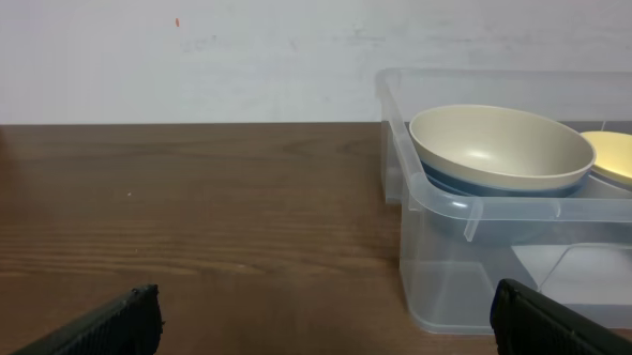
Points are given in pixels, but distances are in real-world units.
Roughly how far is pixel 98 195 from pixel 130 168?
0.067 meters

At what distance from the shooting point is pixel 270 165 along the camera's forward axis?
490 millimetres

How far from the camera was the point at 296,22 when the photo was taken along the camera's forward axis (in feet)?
1.738

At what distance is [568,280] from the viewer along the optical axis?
0.228 meters

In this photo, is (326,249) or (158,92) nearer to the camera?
(326,249)

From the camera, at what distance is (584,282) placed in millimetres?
229

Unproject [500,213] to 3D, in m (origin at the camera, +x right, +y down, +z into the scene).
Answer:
(0.098, 0.019, 0.182)

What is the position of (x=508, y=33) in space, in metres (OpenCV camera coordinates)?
(0.300, -0.225, 0.534)

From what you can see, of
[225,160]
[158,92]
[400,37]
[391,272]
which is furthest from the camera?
[158,92]

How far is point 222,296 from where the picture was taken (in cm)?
29.9

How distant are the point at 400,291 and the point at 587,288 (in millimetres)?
134

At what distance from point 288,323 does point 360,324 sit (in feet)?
0.187

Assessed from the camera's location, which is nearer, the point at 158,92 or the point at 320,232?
the point at 320,232

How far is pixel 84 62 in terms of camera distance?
56.4cm

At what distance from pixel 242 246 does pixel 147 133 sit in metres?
0.344

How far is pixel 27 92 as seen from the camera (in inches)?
23.26

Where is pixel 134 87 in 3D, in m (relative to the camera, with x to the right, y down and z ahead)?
(-0.305, -0.152, 0.585)

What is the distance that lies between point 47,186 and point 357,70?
0.470m

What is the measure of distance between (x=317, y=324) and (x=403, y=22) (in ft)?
1.492

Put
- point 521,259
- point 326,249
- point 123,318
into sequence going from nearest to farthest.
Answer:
point 123,318, point 521,259, point 326,249

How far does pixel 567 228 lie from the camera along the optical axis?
18.9 centimetres

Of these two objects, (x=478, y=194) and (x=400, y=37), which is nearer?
(x=478, y=194)

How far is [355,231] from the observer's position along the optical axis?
370 mm
